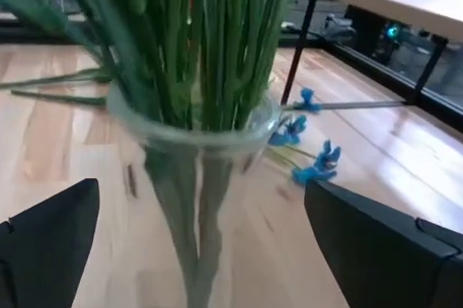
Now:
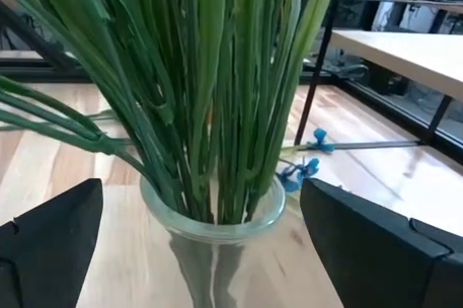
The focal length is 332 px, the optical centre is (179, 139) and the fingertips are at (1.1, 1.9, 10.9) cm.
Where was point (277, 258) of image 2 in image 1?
[263, 214]
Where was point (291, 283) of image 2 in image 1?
[279, 239]
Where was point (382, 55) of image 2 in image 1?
out of view
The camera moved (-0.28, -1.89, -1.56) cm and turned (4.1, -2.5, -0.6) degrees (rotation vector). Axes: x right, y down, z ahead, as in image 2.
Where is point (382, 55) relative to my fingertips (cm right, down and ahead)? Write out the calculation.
In image 1: out of view, so can't triangulate
Estimated depth: about 27.8 cm
Right of the camera: about 17.3 cm
Down from the camera: about -7.1 cm
Offset = (right, down, depth) - fingertips = (17.3, -7.1, 27.8) - (1.1, 1.9, 10.9) = (16.2, -9.0, 16.9) cm
Would the fingertips close on that exact spot? no
